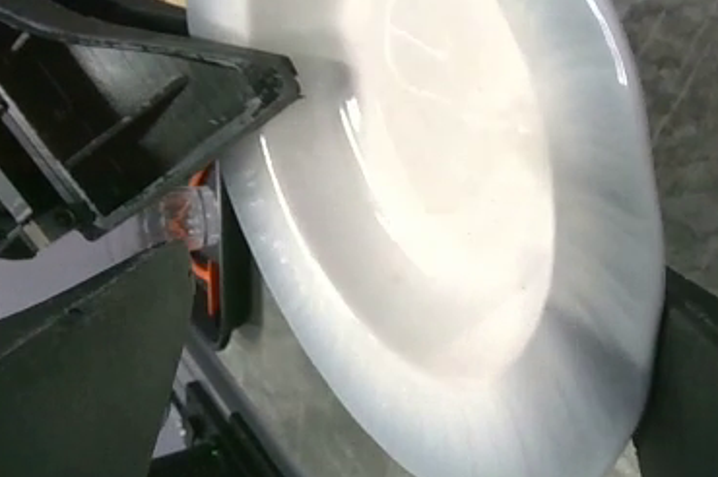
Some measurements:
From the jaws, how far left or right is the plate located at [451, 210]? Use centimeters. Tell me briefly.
1.3 centimeters right, approximately.

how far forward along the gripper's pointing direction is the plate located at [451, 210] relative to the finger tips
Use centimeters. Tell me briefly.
Looks like 3.7 centimeters.

